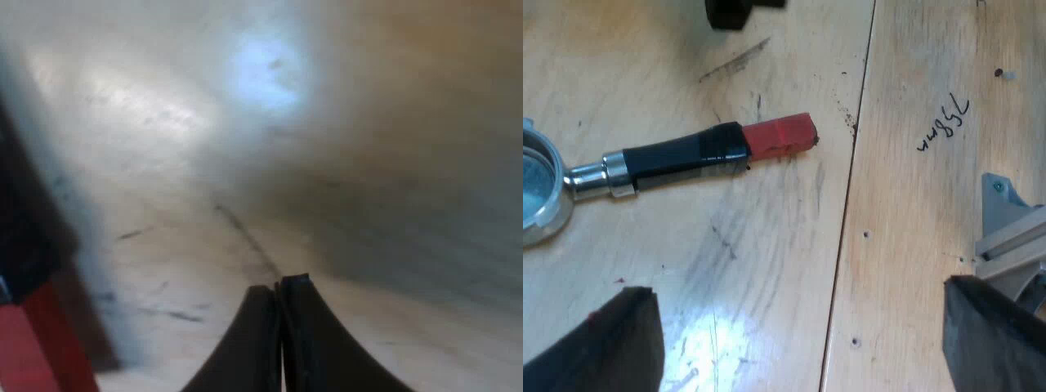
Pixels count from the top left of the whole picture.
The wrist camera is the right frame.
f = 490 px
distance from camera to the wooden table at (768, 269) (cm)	29.9
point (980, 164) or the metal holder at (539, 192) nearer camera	metal holder at (539, 192)
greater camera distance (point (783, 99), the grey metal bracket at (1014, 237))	point (783, 99)
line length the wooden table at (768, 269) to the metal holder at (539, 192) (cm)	13.2
